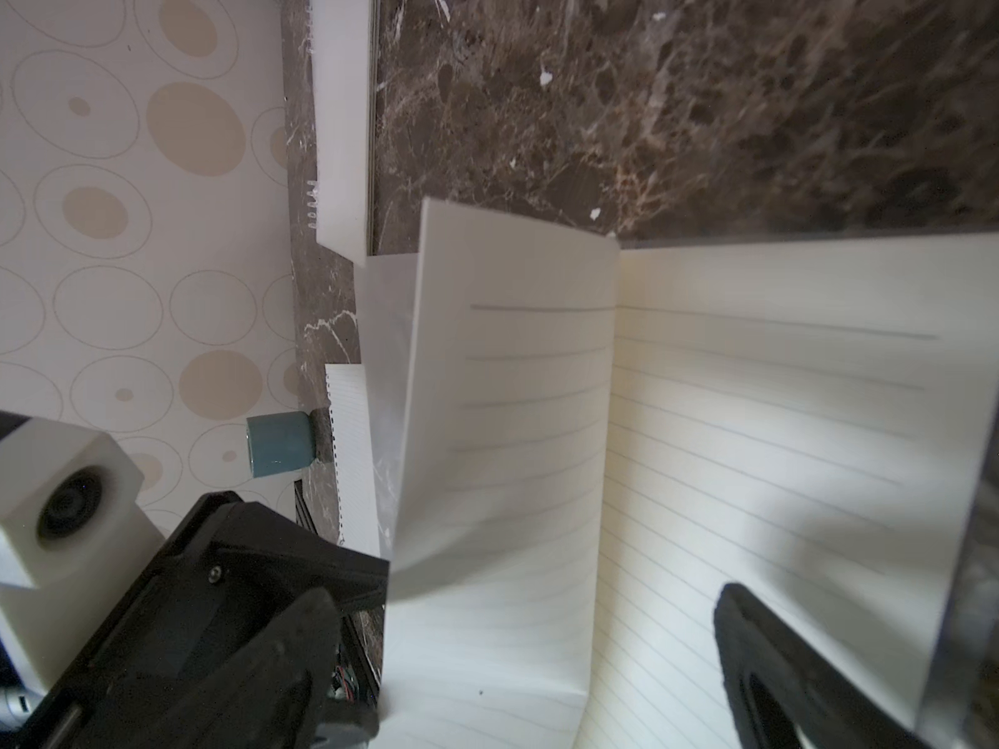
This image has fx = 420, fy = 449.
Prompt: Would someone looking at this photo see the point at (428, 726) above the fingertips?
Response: no

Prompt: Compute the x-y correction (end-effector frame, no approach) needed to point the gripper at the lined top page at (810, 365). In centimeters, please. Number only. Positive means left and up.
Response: [-6.5, +4.6]

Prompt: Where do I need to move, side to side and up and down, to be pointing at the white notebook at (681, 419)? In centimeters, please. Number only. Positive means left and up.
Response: [-4.6, +2.1]

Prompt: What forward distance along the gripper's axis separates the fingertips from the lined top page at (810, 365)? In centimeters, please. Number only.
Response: 2.4

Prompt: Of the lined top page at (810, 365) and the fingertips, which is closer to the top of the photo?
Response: the lined top page at (810, 365)

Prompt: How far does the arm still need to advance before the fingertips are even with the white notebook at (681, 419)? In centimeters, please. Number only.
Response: 4.2

